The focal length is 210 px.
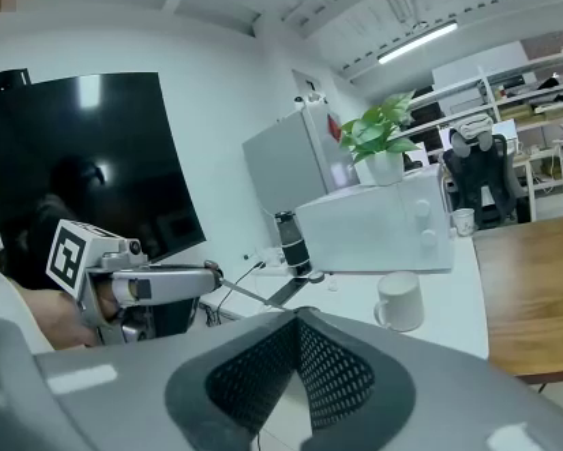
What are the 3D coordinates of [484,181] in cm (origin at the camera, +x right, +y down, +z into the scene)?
(155.0, -31.8, 113.1)

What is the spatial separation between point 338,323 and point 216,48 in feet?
6.44

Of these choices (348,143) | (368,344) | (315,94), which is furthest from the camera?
(315,94)

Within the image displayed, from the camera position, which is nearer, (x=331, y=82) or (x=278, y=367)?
(x=278, y=367)

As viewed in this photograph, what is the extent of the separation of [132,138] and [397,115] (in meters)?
0.79

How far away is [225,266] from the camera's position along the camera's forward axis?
3.958ft

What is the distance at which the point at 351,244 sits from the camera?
609mm

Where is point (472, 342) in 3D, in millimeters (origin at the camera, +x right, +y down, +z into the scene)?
(310, 202, 235)

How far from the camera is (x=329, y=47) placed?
2.32 metres

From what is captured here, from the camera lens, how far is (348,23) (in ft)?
6.08

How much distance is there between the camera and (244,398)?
7.4 centimetres

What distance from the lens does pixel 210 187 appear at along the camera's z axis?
3.923 feet

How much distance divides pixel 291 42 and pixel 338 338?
2.59 metres

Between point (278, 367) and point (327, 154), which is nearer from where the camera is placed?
point (278, 367)

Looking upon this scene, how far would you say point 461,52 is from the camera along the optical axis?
6.857 feet

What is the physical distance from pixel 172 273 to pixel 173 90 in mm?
1362

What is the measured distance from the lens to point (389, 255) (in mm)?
529

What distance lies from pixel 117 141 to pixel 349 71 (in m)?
3.87

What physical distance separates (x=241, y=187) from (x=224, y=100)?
0.66 meters

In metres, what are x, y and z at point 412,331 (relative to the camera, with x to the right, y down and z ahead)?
(0.247, 0.209, 0.328)

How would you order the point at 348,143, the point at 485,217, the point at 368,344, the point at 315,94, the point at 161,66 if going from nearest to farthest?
the point at 368,344 → the point at 348,143 → the point at 161,66 → the point at 485,217 → the point at 315,94

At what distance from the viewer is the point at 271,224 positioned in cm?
142.9

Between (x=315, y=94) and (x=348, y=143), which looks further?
(x=315, y=94)
